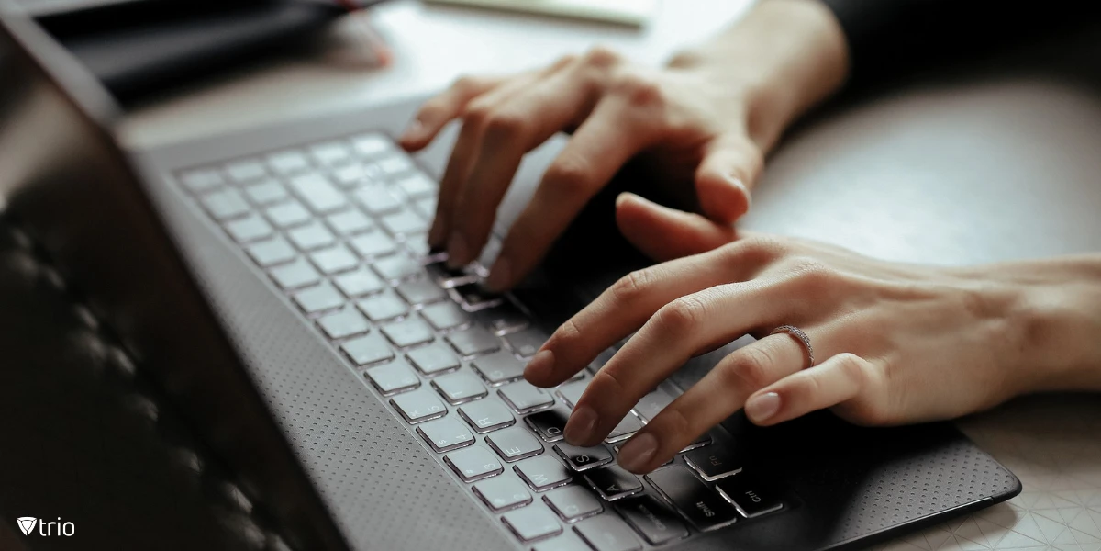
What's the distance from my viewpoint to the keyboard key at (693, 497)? 47.6 cm
